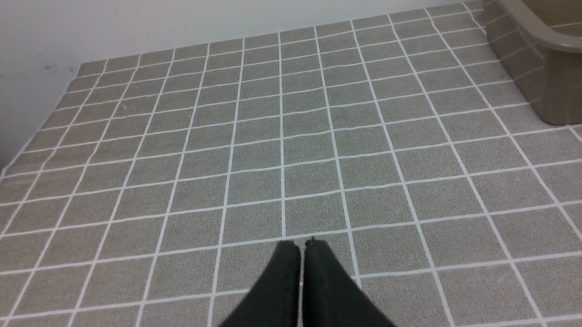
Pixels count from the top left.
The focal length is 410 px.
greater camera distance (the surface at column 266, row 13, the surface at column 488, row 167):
The surface at column 266, row 13
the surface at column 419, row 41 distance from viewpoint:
48.1 centimeters
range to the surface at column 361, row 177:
33.2 centimeters
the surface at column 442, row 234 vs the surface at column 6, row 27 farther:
The surface at column 6, row 27
